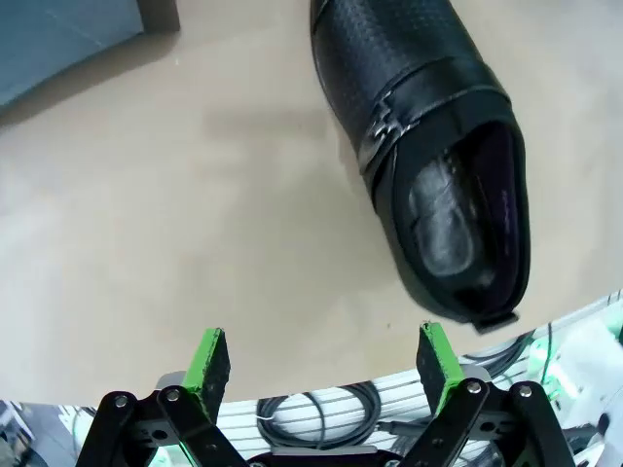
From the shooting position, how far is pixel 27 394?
294 millimetres

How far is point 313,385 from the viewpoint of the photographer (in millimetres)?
287

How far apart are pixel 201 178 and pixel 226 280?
0.077 m

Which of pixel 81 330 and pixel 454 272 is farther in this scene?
pixel 81 330

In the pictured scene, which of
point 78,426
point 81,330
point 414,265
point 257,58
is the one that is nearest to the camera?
point 414,265

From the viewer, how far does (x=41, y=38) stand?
0.138 metres

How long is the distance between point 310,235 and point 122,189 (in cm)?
14.3

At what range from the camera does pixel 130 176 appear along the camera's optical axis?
0.229 m

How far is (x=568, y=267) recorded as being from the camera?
26.3cm

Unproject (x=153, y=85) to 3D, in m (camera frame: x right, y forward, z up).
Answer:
(-0.109, 0.211, 0.104)

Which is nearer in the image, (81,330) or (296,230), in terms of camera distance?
(296,230)

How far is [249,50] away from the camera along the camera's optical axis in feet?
0.683

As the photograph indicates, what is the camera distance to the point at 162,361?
0.905 feet

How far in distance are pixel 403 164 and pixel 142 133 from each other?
0.178 m

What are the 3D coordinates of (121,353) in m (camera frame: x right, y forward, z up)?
(-0.170, 0.273, -0.106)

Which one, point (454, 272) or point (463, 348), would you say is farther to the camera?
point (463, 348)

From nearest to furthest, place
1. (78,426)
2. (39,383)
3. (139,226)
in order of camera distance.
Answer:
(139,226), (39,383), (78,426)

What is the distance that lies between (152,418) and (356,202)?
0.189m

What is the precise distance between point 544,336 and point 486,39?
45.1 centimetres

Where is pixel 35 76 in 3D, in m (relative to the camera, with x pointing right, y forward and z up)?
(-0.166, 0.149, 0.097)

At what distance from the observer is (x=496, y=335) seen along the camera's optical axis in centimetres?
27.9

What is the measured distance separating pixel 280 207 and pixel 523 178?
15.5cm

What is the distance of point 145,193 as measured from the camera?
0.233 meters
